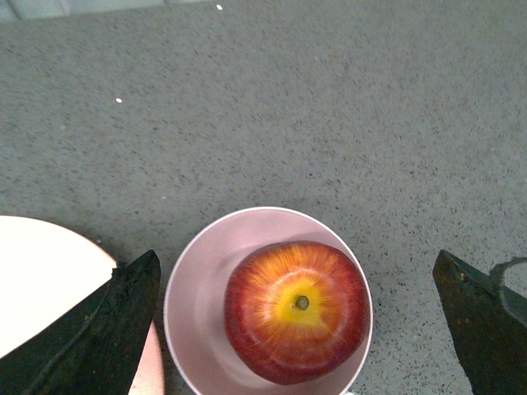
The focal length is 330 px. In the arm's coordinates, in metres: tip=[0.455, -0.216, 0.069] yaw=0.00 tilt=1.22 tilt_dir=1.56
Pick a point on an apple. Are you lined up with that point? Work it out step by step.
Apple: at (297, 295)
Going straight down, the gripper lands at: (275, 347)
Offset right in the image ~ 0.012 m
Offset up in the image ~ 0.025 m
Image right, in the arm's axes = (cos(yaw), sin(yaw)) = (cos(0.00), sin(0.00)) = (1.000, 0.000)
Image up, in the arm's axes = (-sin(yaw), cos(yaw)) = (0.000, 1.000)
Move = offset right * image right + offset up * image up = 0.012 * (1.000, 0.000) + 0.025 * (0.000, 1.000) = (0.012, 0.025) m
Target = tip + move = (0.455, -0.216) + (0.012, 0.025) = (0.467, -0.191) m
Length of the move = sqrt(0.012**2 + 0.025**2) = 0.028 m
Lined up (within 0.02 m)? 0.028 >= 0.02, so no
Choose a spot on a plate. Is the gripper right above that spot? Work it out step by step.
Plate: at (52, 267)
Going straight down, the gripper lands at: (275, 347)
Offset right in the image ~ -0.159 m
Offset up in the image ~ 0.064 m
Image right, in the arm's axes = (cos(yaw), sin(yaw)) = (cos(0.00), sin(0.00)) = (1.000, 0.000)
Image up, in the arm's axes = (-sin(yaw), cos(yaw)) = (0.000, 1.000)
Move = offset right * image right + offset up * image up = -0.159 * (1.000, 0.000) + 0.064 * (0.000, 1.000) = (-0.159, 0.064) m
Target = tip + move = (0.455, -0.216) + (-0.159, 0.064) = (0.296, -0.152) m
Length of the move = sqrt((-0.159)**2 + 0.064**2) = 0.171 m
Lined up (within 0.02 m)? 0.171 >= 0.02, so no
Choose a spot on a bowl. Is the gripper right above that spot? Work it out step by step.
Bowl: at (207, 361)
Going straight down, the gripper lands at: (275, 347)
Offset right in the image ~ -0.039 m
Offset up in the image ~ 0.003 m
Image right, in the arm's axes = (cos(yaw), sin(yaw)) = (cos(0.00), sin(0.00)) = (1.000, 0.000)
Image up, in the arm's axes = (-sin(yaw), cos(yaw)) = (0.000, 1.000)
Move = offset right * image right + offset up * image up = -0.039 * (1.000, 0.000) + 0.003 * (0.000, 1.000) = (-0.039, 0.003) m
Target = tip + move = (0.455, -0.216) + (-0.039, 0.003) = (0.416, -0.213) m
Length of the move = sqrt((-0.039)**2 + 0.003**2) = 0.039 m
Lined up (within 0.02 m)? 0.039 >= 0.02, so no
